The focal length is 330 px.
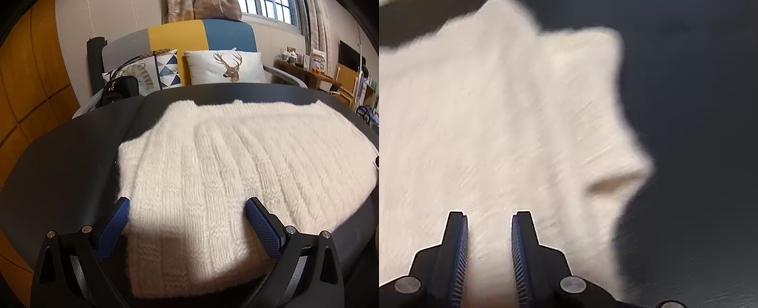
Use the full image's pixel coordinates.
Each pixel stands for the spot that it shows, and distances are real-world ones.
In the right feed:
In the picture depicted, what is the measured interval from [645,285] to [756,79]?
16.1 cm

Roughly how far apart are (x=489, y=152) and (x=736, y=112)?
0.16m

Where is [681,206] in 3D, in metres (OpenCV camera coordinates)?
(0.059, 0.027, 0.163)

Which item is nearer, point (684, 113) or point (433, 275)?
point (433, 275)

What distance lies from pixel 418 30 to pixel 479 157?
0.26 m

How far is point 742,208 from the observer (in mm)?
155

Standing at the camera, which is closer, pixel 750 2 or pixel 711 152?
pixel 711 152

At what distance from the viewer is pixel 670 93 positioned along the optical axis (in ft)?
0.70

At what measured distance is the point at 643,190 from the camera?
0.565ft

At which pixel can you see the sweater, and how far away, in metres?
[388, 155], 0.188 metres

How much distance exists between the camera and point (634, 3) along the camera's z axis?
295mm

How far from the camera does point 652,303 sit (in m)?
0.14

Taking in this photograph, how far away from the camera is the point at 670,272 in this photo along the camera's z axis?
143 mm

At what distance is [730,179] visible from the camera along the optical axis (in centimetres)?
16.7

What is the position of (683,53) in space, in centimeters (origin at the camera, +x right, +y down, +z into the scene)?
(9.1, -7.4, 23.7)

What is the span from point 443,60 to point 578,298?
230mm

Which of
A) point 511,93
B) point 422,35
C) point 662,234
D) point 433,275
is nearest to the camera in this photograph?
point 433,275

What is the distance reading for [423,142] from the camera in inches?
7.61
